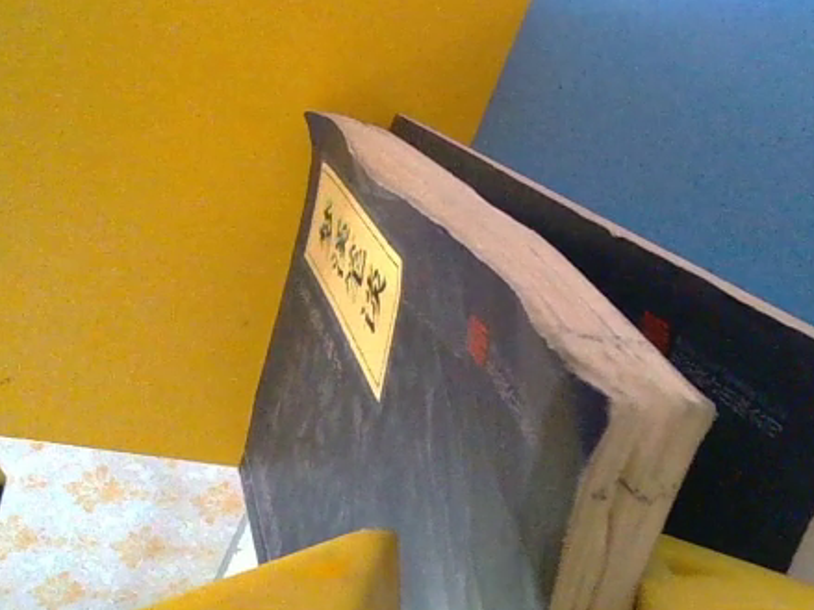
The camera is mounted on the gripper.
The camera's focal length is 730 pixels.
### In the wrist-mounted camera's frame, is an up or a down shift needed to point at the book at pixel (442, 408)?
Up

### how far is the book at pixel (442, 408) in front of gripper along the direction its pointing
0.5in

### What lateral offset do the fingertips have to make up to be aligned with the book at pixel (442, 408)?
0.3in left

